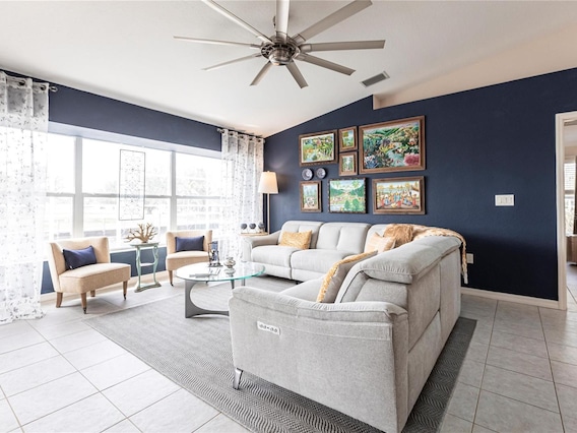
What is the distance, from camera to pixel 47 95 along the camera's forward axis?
128 inches

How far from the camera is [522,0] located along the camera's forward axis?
106 inches

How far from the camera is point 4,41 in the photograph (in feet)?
8.55

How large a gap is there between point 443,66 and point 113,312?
499 centimetres

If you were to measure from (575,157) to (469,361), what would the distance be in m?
6.39

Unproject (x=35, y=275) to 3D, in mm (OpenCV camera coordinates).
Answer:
(-2785, 653, 3196)

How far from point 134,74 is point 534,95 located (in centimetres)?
460

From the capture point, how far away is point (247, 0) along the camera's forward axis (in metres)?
2.39

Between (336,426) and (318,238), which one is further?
(318,238)

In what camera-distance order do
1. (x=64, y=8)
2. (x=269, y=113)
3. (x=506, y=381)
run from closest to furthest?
1. (x=506, y=381)
2. (x=64, y=8)
3. (x=269, y=113)

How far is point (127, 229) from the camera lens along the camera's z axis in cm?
456

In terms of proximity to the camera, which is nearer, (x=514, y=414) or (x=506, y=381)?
(x=514, y=414)

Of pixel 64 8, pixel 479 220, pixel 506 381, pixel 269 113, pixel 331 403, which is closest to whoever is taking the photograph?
pixel 331 403

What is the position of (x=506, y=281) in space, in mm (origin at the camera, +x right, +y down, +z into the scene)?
(2654, 786, 3625)

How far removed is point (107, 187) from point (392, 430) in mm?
4613

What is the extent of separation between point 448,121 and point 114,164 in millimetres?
4840

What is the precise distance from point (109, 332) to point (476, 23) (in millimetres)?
4645

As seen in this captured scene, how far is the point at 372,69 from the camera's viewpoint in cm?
373

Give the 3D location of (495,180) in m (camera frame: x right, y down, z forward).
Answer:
(2.55, -0.45, 3.67)

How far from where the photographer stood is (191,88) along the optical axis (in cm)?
379

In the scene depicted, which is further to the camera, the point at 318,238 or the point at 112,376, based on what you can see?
the point at 318,238

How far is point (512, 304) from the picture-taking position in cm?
347

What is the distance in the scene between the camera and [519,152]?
11.5ft
